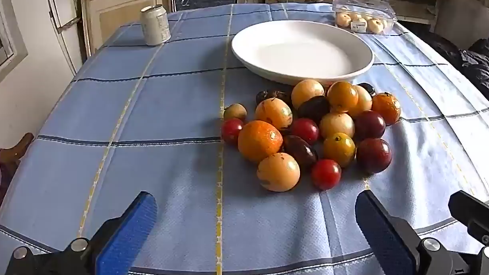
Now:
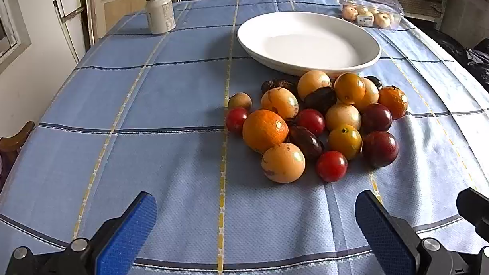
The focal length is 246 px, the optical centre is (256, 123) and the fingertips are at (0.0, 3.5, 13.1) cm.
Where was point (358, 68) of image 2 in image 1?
[351, 75]
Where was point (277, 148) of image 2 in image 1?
[271, 158]
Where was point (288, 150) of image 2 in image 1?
[282, 160]
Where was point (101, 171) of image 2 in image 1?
[101, 183]
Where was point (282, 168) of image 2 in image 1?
[277, 177]
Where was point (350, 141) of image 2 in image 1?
[344, 149]
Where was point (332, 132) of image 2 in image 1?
[326, 141]
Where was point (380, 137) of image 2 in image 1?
[373, 144]
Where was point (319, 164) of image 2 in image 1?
[313, 172]
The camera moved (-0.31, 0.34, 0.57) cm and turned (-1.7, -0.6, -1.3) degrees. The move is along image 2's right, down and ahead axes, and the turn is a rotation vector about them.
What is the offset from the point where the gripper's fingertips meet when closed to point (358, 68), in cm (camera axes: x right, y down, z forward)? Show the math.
In image 1: (351, 75)
Lens distortion: small
Without the rotation = (351, 75) rotated by (1.7, 0.6, 1.3) degrees = (356, 69)
Shift in x = 356 − 358 = -2 px, too small to triangulate
Estimated depth ≈ 32.3 cm
Right of the camera ≈ 14.5 cm
Down from the camera ≈ -7.9 cm
Offset = (right, down, depth) − fingertips = (14.5, -7.9, 32.3) − (0.0, 3.5, 13.1) = (14.5, -11.4, 19.2) cm
If I closed now, would that point be between the fingertips? no
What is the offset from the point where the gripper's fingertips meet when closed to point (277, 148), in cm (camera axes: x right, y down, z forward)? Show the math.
In image 1: (271, 158)
Lens distortion: small
Without the rotation = (271, 158) rotated by (1.7, 0.6, 1.3) degrees = (273, 151)
Shift in x = 273 − 277 = -4 px, too small to triangulate
Estimated depth ≈ 22.7 cm
Right of the camera = (x − centre x) × depth / focal length = (277 − 256) × 22.7 / 246 = 1.9 cm
Down from the camera = (y − centre y) × depth / focal length = (148 − 123) × 22.7 / 246 = 2.3 cm
Offset = (right, down, depth) − fingertips = (1.9, 2.3, 22.7) − (0.0, 3.5, 13.1) = (1.9, -1.2, 9.6) cm
If I closed now, would that point be between the fingertips? no
